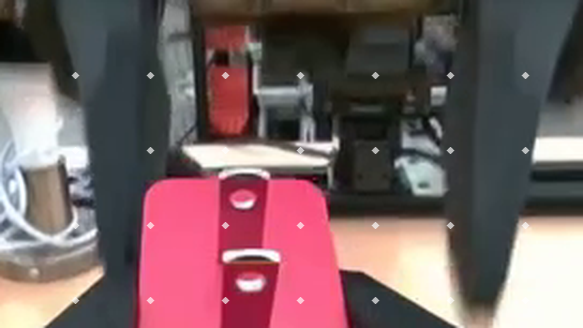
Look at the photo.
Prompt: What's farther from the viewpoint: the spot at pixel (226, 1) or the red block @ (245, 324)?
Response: The spot at pixel (226, 1)

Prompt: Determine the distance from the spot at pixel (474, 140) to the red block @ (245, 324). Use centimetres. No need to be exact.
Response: Roughly 6 cm

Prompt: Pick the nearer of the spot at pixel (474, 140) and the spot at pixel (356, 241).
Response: The spot at pixel (474, 140)

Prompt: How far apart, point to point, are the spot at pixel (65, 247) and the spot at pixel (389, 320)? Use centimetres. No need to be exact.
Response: Roughly 44 cm

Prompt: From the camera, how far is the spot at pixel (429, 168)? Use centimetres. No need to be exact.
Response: Roughly 60 cm

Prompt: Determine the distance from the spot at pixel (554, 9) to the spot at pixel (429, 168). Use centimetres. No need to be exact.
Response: Roughly 47 cm

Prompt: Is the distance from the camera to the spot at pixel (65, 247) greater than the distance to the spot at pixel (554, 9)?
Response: Yes

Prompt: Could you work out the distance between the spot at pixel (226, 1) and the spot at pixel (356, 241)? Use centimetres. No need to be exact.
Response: Roughly 39 cm

